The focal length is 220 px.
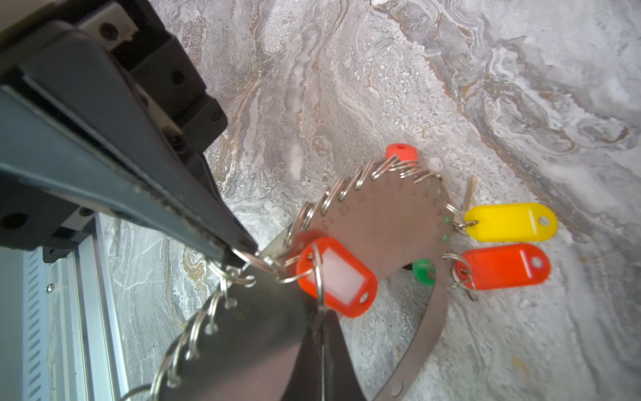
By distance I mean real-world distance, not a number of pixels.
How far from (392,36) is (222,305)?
0.785ft

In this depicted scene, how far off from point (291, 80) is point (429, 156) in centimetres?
15.6

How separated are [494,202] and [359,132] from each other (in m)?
0.108

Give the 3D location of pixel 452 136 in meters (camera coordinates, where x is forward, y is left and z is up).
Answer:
(0.169, -0.097, 0.041)

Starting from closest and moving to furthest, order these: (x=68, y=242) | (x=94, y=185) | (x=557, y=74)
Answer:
(x=94, y=185)
(x=557, y=74)
(x=68, y=242)

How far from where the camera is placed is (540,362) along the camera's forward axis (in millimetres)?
122

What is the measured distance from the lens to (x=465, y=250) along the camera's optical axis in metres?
0.146

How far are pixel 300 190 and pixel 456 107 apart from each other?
0.138 m

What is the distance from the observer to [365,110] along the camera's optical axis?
7.79 inches

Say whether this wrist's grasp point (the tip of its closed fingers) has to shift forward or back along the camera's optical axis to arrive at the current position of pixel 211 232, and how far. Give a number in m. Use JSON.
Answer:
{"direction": "back", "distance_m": 0.024}

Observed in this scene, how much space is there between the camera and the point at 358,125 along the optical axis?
7.71 inches

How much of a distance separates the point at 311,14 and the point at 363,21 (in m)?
0.064

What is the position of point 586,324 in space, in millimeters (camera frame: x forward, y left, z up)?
(120, -141, -65)

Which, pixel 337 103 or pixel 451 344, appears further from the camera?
pixel 337 103

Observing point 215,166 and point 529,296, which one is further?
point 215,166

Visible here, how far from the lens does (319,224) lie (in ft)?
0.313

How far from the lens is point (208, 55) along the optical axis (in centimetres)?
29.2

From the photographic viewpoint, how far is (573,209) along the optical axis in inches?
5.31

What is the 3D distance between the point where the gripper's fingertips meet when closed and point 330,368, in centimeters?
3.0

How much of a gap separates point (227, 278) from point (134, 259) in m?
0.228

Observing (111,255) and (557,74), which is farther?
(111,255)

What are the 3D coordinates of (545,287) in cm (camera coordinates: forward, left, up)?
(12.9, -12.8, -5.0)

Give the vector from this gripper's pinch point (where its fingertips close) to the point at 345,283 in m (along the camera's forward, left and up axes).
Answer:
(0.003, -0.011, 0.015)

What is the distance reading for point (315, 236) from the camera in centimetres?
9.5

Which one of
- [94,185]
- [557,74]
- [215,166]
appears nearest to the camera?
[94,185]

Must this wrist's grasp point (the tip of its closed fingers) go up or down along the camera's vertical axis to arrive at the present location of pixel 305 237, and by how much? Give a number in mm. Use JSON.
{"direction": "up", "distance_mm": 34}

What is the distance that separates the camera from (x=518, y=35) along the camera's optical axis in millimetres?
174
